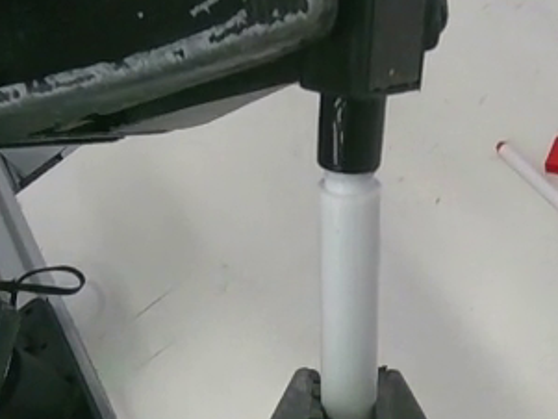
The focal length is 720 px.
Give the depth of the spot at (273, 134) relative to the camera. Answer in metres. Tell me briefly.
Along the camera's viewing axis, the spot at (273, 134) is 0.605 m out.

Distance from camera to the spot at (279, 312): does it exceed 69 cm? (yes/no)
no

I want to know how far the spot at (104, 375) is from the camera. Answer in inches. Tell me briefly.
From the viewpoint of this photo, the spot at (104, 375) is 21.1 in away.

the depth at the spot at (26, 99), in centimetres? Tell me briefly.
The distance from the camera to the spot at (26, 99) is 11.1 cm.

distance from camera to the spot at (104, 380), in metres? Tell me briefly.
Seen from the camera, the spot at (104, 380) lies at a depth of 0.535 m.

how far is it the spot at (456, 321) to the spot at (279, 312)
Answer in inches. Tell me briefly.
Measured in 3D, the distance from the spot at (456, 321) to the spot at (279, 312) is 5.0 in.

